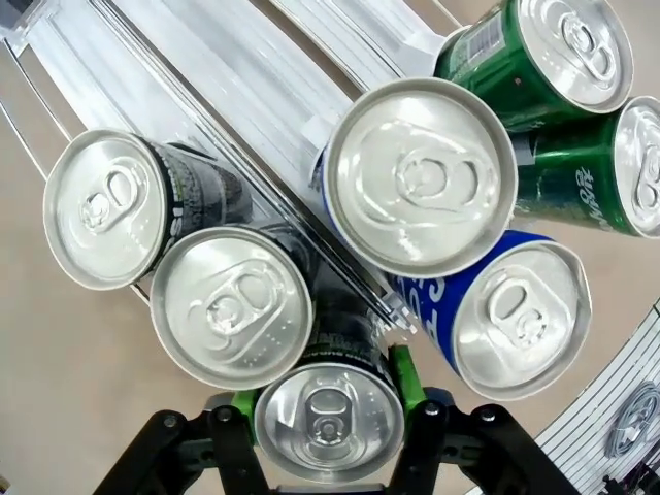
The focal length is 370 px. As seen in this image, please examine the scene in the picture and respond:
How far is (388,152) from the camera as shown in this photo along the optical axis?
89 mm

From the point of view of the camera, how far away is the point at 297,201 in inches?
8.77

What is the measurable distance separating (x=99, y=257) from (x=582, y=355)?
1.144 feet

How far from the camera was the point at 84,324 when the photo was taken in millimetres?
233

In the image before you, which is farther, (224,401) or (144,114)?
(144,114)

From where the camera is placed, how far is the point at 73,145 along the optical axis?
3.77 inches

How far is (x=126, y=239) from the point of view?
0.10 meters

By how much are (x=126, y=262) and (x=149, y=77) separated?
0.526 feet

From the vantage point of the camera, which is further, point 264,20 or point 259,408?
point 264,20

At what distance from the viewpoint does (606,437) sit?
45.9 centimetres

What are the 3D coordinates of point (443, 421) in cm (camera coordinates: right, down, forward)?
(3.3, 5.0, 9.6)

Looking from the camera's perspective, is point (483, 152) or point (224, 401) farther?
point (224, 401)

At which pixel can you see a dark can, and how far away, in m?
(327,419), 0.107 m

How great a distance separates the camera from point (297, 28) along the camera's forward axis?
0.20 m

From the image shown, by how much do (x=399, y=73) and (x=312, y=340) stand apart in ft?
0.57

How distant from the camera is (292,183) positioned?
0.723 ft

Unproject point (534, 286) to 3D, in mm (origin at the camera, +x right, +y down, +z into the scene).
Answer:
(60, 11, 98)

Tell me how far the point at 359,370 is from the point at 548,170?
10.9 cm
